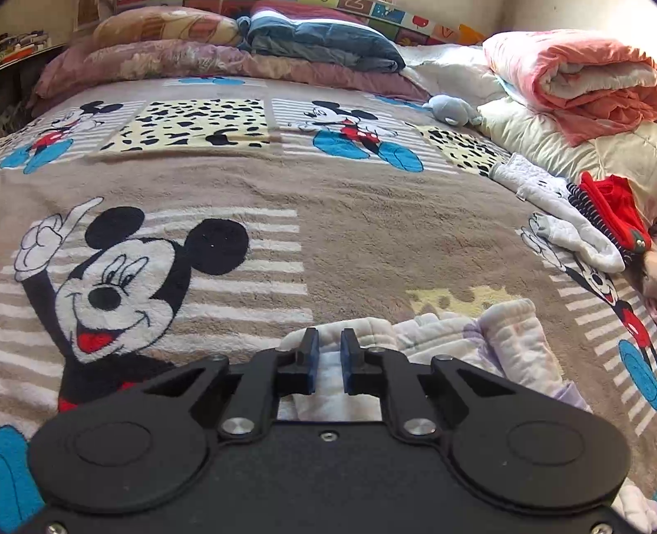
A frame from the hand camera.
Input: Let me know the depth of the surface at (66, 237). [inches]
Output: About 8.1 inches.
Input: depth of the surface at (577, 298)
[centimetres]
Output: Approximately 29.4 centimetres.
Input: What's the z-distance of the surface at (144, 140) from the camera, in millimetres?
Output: 377 millimetres or so.
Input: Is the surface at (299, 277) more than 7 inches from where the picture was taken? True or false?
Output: True.
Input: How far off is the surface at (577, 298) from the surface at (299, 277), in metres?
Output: It's about 0.345 metres.
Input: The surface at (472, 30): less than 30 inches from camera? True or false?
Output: False.
